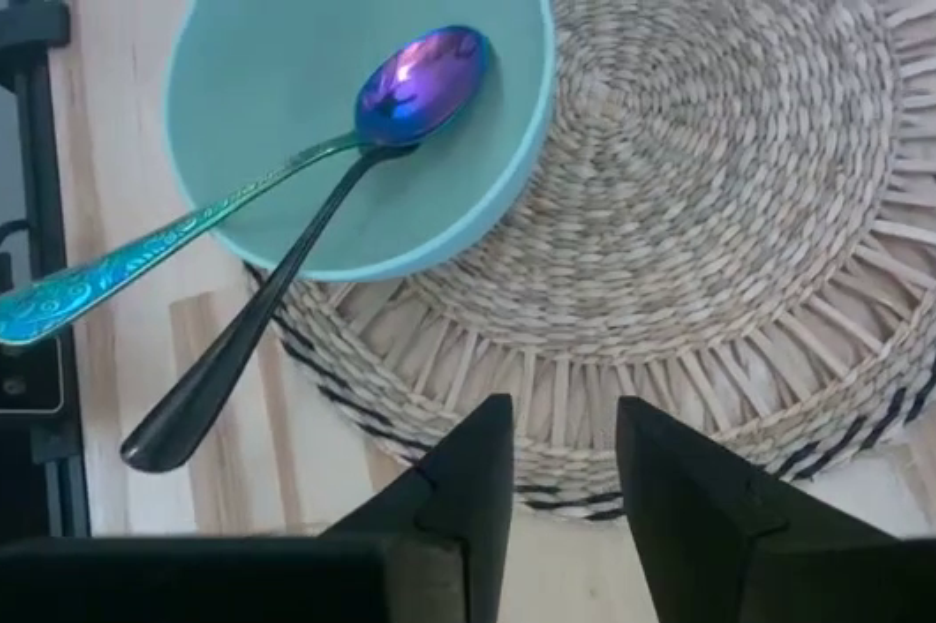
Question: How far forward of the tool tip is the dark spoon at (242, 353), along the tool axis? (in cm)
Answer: Around 6.0 centimetres to go.

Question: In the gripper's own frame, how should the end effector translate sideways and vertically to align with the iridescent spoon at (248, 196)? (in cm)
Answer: You'd move 10.8 centimetres left and 2.5 centimetres up.

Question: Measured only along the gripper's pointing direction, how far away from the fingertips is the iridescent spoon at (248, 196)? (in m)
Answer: I'd say 0.114 metres.

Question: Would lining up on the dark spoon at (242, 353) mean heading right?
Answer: No.

